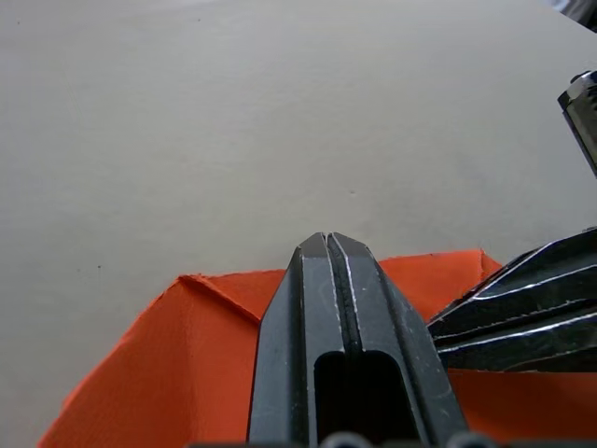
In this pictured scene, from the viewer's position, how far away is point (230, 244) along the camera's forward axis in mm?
118

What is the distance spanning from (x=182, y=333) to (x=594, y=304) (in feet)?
0.324

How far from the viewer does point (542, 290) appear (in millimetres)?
87

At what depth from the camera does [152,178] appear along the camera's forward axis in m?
0.129

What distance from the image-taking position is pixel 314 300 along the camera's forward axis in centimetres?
6.6

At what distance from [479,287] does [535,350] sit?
20mm

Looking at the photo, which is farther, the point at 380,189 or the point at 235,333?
the point at 380,189

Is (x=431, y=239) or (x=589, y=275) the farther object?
(x=431, y=239)

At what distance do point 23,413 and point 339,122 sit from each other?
0.486 feet

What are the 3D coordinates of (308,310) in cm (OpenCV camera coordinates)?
(0.2, 1.5, 6.4)

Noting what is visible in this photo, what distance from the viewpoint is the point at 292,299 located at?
2.72 inches

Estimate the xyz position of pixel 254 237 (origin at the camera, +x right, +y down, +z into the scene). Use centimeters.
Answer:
(-1.5, 0.5, 12.1)

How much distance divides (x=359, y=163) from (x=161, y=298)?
9.6 centimetres

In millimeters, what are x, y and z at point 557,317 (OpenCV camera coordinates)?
(61, 22, 85)

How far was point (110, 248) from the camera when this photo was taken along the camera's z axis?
0.361 ft

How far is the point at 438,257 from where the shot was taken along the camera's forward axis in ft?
0.410

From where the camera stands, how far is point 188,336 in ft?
0.291

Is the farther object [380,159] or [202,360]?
[380,159]

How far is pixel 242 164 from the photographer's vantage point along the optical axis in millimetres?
140

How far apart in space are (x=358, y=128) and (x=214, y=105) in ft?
0.215

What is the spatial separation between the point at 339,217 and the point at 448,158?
0.071 meters
